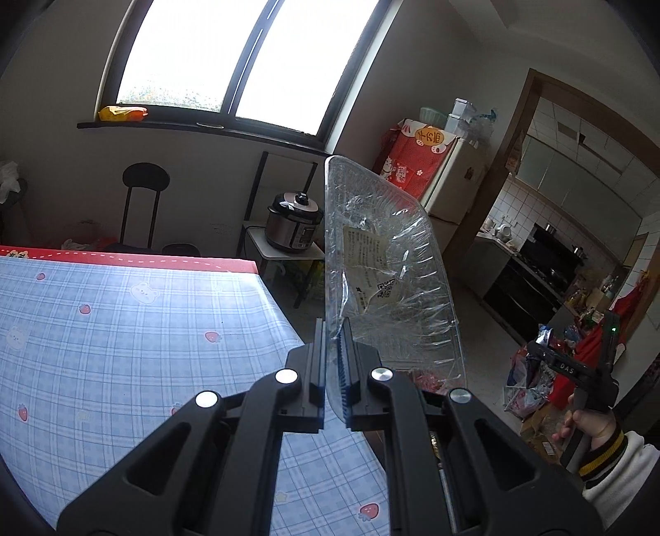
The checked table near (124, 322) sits 0.327 meters from the camera.
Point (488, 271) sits 2.731 meters from the camera.
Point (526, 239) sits 2.648 meters from the camera.
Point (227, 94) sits 1.043 meters from the camera.
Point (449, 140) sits 1.201 meters from the camera.
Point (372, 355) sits 0.094 meters from the camera.
